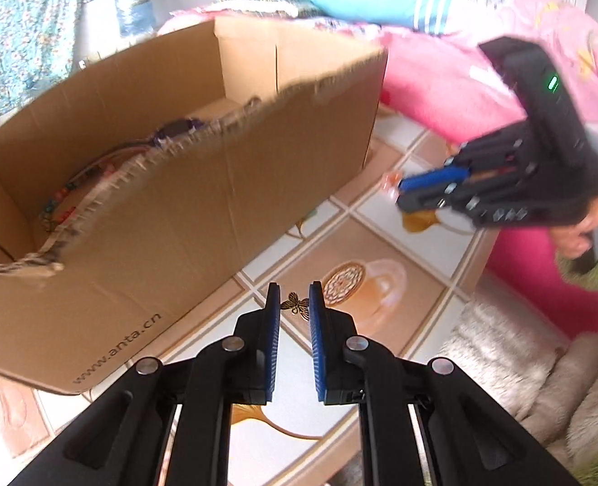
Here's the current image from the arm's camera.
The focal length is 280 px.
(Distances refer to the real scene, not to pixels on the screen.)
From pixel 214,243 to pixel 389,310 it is 12 centimetres.
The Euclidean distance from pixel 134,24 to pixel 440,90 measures 186 centimetres.
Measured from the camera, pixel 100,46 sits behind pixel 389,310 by 97 centimetres.
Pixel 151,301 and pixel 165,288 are 1 centimetre apart.
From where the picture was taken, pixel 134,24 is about 110 centimetres away.
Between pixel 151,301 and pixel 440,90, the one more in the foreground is pixel 151,301.
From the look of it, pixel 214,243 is 14 centimetres from the camera.
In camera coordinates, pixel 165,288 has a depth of 13 centimetres.
